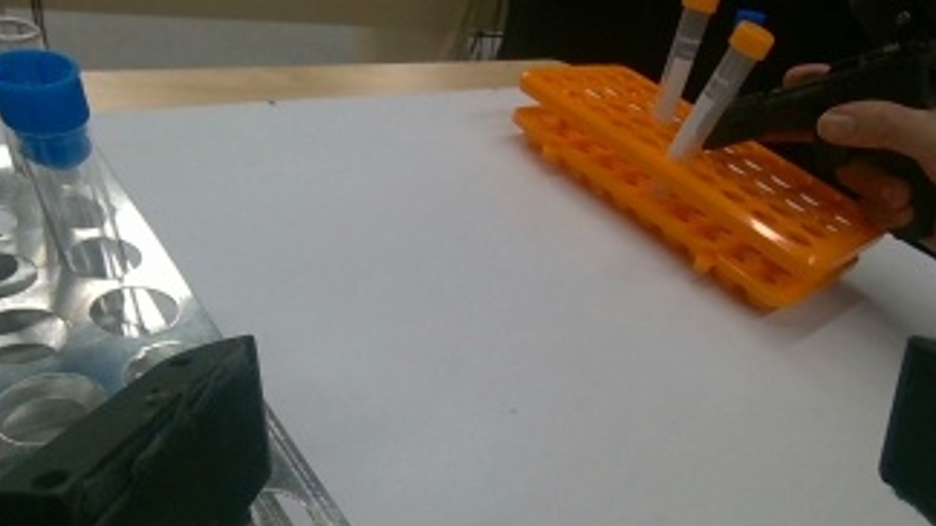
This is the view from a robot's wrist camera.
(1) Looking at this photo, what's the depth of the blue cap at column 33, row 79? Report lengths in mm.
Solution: It's 127 mm away.
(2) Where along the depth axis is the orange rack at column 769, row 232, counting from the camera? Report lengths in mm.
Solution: Roughly 348 mm from the viewpoint.
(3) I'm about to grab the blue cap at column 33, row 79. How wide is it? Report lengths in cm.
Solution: 1.6 cm or so.
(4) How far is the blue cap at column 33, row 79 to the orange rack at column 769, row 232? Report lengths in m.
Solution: 0.329 m
